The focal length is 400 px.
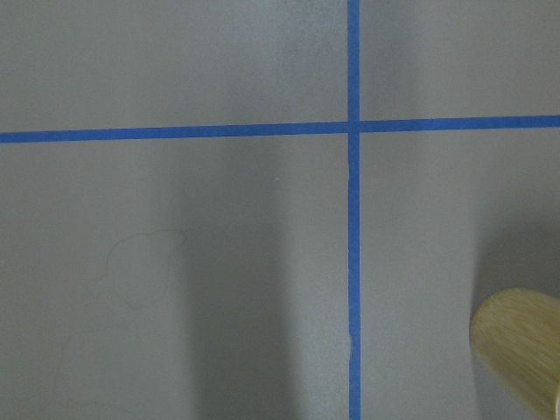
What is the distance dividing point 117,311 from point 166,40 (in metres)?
0.251

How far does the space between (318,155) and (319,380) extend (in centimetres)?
19.8

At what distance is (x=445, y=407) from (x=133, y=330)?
0.285 metres

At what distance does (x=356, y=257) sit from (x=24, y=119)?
333mm

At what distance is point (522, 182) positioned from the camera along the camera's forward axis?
13.25 inches

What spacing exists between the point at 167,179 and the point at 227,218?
0.213 ft

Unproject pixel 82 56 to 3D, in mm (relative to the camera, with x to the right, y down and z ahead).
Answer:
(-183, -140, 372)

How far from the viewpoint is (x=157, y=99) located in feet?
1.201

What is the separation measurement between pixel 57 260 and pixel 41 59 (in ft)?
0.616

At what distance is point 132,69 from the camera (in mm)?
367

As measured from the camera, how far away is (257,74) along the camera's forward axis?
356 millimetres

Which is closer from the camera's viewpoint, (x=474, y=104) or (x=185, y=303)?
(x=474, y=104)

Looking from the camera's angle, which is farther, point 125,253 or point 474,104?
point 125,253

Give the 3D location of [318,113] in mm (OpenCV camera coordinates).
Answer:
(33, -83, 352)

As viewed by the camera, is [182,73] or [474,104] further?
[182,73]

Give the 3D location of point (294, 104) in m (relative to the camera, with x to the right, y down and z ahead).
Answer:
(0.012, -0.091, 0.354)

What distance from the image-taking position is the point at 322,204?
0.354 meters

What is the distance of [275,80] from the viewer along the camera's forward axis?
1.165 ft

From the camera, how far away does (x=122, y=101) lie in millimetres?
369

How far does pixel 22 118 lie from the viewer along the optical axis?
1.245 feet

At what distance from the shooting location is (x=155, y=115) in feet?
1.203
